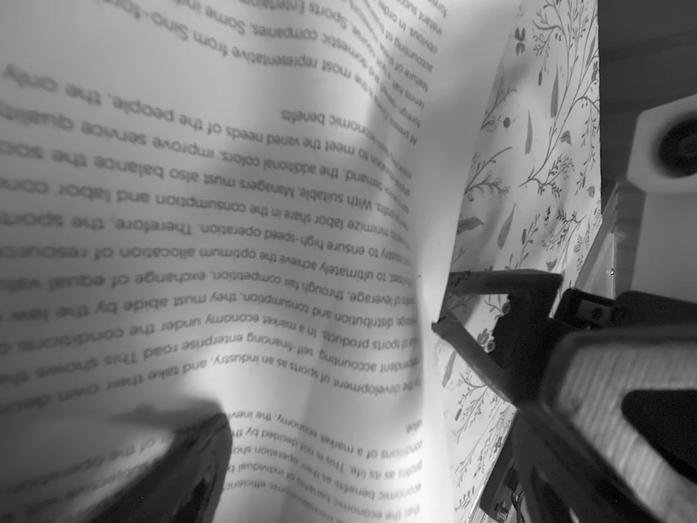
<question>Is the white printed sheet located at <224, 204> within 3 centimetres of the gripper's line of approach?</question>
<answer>Nope</answer>
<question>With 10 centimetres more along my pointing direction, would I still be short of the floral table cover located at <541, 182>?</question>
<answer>Yep</answer>
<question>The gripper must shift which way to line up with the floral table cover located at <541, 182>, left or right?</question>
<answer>Right</answer>
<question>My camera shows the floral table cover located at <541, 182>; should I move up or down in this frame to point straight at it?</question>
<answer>Up</answer>
